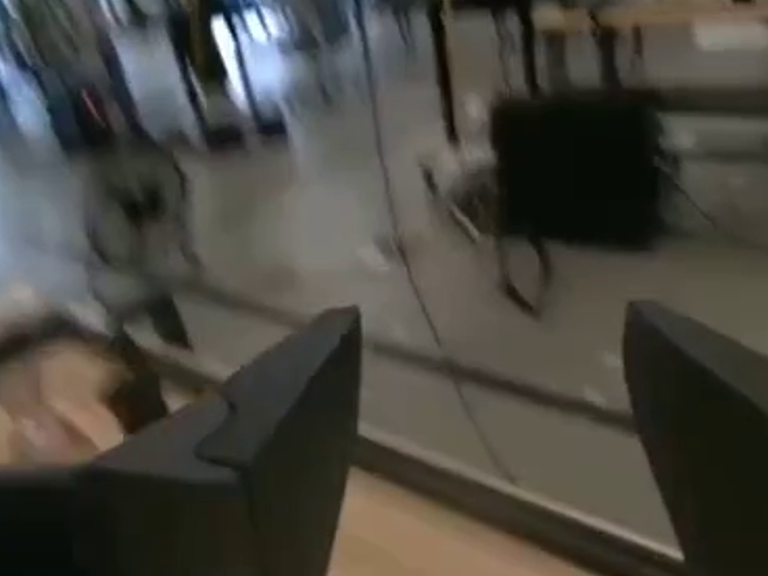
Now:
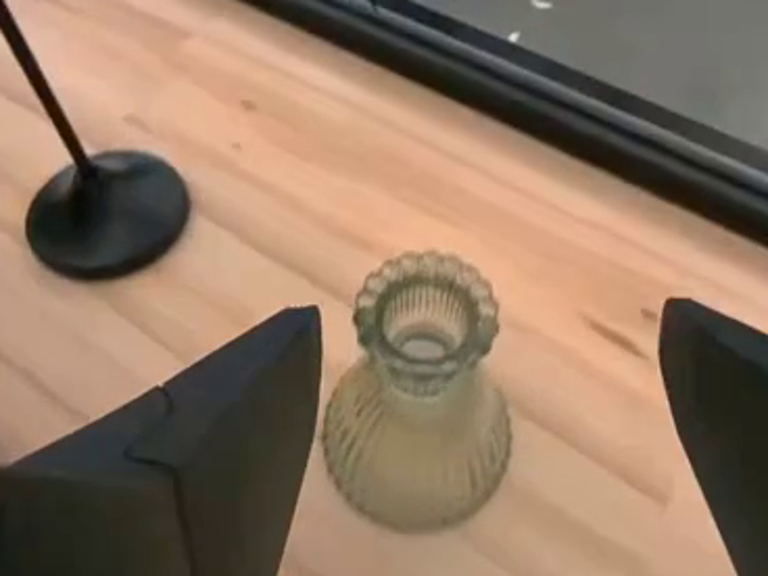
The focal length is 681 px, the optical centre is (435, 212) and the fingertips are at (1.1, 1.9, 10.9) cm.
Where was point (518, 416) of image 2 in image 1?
out of view
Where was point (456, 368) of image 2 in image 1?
out of view
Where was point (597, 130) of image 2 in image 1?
[639, 565]
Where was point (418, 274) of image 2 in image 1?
out of view
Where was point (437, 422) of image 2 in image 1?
out of view
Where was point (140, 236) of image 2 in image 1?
out of view
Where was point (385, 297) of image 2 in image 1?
out of view
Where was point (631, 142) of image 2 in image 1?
[661, 573]
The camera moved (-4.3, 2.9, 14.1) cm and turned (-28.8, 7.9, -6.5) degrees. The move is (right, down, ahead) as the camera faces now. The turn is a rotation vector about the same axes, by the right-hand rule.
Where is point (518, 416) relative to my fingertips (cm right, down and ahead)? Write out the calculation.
Same point in image 1: out of view, so can't triangulate
Estimated depth ≈ 25.8 cm
Right of the camera = (x − centre x) × depth / focal length = (518 − 435) × 25.8 / 681 = 3.1 cm
Down from the camera = (y − centre y) × depth / focal length = (416 − 212) × 25.8 / 681 = 7.7 cm
From the fingertips = (right, down, depth) − fingertips = (3.1, 7.7, 25.8) − (1.1, 1.9, 10.9) = (2.0, 5.8, 14.9) cm
Would closing now pinch that exact spot? no
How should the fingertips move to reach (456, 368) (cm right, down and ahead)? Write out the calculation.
Same point in image 1: out of view, so can't triangulate
Estimated depth ≈ 17.8 cm
Right of the camera = (x − centre x) × depth / focal length = (456 − 435) × 17.8 / 681 = 0.5 cm
Down from the camera = (y − centre y) × depth / focal length = (368 − 212) × 17.8 / 681 = 4.1 cm
From the fingertips = (right, down, depth) − fingertips = (0.5, 4.1, 17.8) − (1.1, 1.9, 10.9) = (-0.6, 2.2, 6.9) cm
Would closing now pinch that exact spot? no
